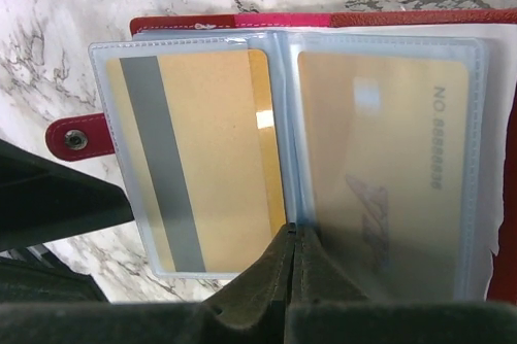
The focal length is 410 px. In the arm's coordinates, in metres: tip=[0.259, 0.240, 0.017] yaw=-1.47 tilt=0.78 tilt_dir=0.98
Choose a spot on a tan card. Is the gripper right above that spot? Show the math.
Tan card: at (385, 117)
Going straight down, the gripper lands at: (309, 227)
Gap right in the picture ≈ 0.037 m
Gap up in the picture ≈ 0.051 m
Picture right, in the arm's axes = (cos(yaw), sin(yaw)) = (cos(-1.47), sin(-1.47)) = (0.101, -0.995)
Picture up, in the arm's axes = (-sin(yaw), cos(yaw)) = (0.995, 0.101)
Move = gap right × picture right + gap up × picture up = 0.037 × (0.101, -0.995) + 0.051 × (0.995, 0.101) = (0.054, -0.032) m
New position = tip + move = (0.259, 0.240) + (0.054, -0.032) = (0.313, 0.208) m
Distance to move = √(0.054² + (-0.032)²) = 0.063 m
Lined up (within 0.02 m)? 0.063 ≥ 0.02, so no
